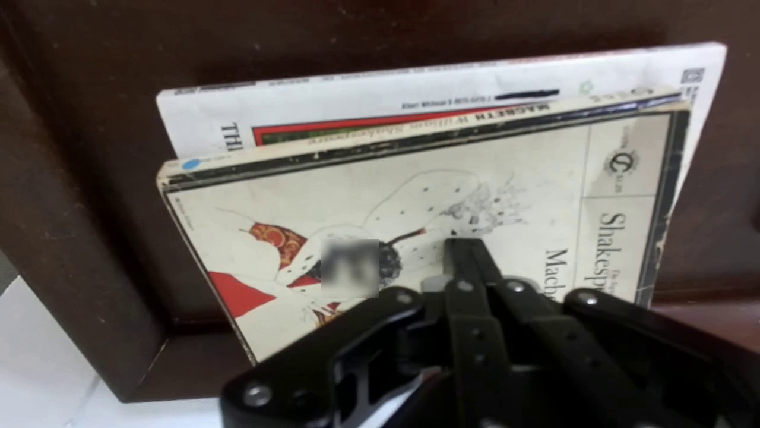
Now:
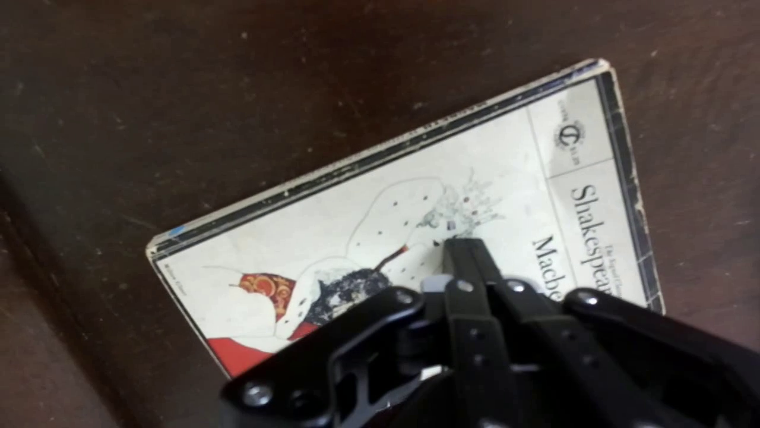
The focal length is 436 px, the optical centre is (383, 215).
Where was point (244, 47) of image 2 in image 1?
out of view
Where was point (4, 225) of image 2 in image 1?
out of view
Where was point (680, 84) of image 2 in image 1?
out of view
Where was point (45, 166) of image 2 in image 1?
out of view
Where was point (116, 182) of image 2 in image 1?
out of view
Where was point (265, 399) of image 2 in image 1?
on the gripper
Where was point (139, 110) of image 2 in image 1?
out of view
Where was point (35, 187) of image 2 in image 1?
out of view
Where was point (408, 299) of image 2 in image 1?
on the gripper
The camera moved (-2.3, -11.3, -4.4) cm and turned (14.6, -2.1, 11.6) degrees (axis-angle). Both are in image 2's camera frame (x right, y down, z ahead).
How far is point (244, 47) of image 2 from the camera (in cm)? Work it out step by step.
Match in image 1: out of view, so can't triangulate
Depth ≈ 15.2 cm
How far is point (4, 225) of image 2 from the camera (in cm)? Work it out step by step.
Match in image 1: out of view, so can't triangulate
Depth ≈ 16.4 cm
